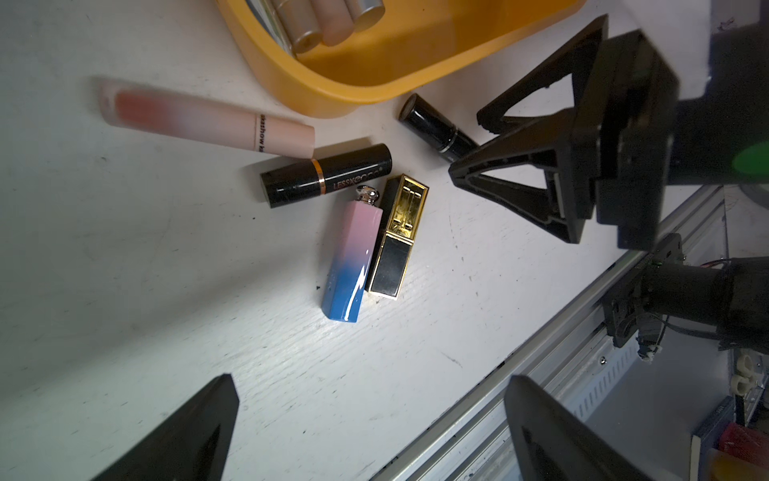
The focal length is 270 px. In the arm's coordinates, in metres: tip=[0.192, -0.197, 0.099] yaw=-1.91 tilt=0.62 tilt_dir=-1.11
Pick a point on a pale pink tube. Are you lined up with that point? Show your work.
Pale pink tube: at (134, 107)
Where the gripper would land if it went straight down: (318, 314)
Gap right in the image ≈ -0.085 m
Gap up in the image ≈ 0.105 m
Image right, in the arm's axes = (cos(yaw), sin(yaw)) = (cos(-1.91), sin(-1.91)) = (-0.333, -0.943)
Image up, in the arm's axes = (-sin(yaw), cos(yaw)) = (0.943, -0.333)
Move = gap right × image right + gap up × image up = -0.085 × (-0.333, -0.943) + 0.105 × (0.943, -0.333) = (0.127, 0.045) m
Target = tip + move = (0.192, -0.197) + (0.127, 0.045) = (0.319, -0.152) m
Length of the move = √(0.127² + 0.045²) = 0.135 m
Lined up (within 0.02 m)? 0.135 ≥ 0.02, so no
